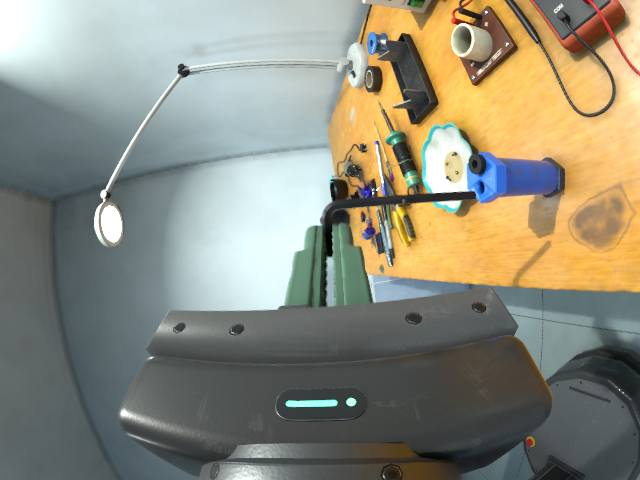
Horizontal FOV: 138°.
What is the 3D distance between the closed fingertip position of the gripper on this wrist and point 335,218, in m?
0.864

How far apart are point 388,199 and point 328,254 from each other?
50 millimetres

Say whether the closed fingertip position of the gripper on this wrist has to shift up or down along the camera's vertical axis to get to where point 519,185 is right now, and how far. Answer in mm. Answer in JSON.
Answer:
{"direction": "up", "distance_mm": 38}

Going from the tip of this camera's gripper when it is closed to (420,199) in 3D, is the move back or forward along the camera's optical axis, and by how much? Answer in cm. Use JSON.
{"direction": "back", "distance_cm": 2.0}

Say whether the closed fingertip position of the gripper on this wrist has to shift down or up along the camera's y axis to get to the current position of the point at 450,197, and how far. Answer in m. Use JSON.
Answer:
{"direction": "up", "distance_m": 0.024}

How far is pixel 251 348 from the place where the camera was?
0.214 ft

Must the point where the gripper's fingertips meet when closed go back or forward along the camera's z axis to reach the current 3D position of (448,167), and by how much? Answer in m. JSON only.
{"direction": "forward", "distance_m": 0.167}

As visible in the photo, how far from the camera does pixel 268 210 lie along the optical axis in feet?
4.115

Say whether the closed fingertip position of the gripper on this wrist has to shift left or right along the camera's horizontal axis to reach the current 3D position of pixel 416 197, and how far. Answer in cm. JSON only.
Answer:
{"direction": "right", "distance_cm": 4.9}

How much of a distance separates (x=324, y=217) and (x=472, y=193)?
9.1 centimetres

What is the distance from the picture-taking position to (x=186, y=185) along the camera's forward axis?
1214 millimetres

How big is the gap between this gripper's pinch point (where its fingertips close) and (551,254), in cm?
21.2

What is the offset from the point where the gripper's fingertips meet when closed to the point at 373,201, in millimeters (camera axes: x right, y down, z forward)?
(24, -21, -18)

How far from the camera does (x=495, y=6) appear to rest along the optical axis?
15.7cm

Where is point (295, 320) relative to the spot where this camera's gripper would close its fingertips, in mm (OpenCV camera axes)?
(-13, 24, -90)

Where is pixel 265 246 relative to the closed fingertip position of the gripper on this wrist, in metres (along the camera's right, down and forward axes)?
(-0.263, 0.032, 1.073)

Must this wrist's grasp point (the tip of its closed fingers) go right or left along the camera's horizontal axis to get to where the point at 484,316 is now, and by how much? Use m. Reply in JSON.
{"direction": "right", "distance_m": 0.040}

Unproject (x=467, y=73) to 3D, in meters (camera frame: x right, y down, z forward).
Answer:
(0.173, -0.195, 0.235)

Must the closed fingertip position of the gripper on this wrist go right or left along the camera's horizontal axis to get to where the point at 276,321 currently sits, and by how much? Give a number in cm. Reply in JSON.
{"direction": "left", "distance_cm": 1.8}
